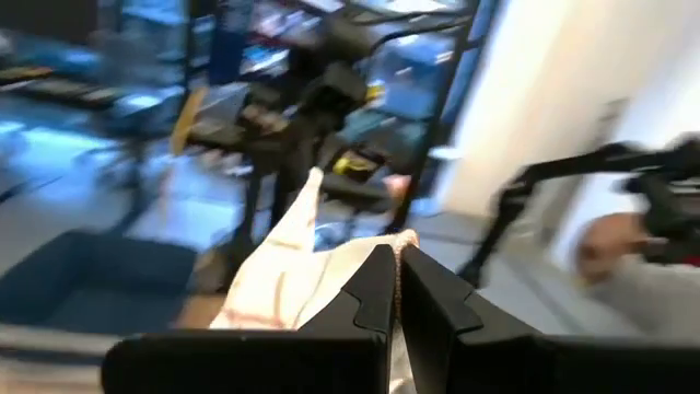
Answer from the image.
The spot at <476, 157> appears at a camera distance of 2.5 m.
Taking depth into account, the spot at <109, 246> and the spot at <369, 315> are 0.9 m apart.
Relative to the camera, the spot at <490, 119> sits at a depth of 2.4 m.
